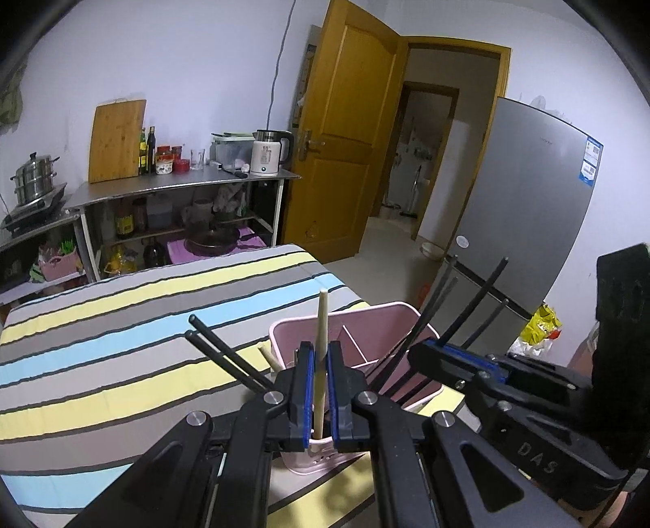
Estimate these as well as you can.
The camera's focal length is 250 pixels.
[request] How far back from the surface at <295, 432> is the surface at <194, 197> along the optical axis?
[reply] 122.9 centimeters
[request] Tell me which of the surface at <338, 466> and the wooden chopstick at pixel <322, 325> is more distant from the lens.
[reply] the surface at <338, 466>
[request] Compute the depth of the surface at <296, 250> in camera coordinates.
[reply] 60.0 centimeters
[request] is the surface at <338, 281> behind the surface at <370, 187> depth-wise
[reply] no
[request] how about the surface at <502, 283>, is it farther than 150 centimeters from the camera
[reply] no
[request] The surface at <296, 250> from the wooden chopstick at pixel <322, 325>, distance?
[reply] 49.6 centimeters
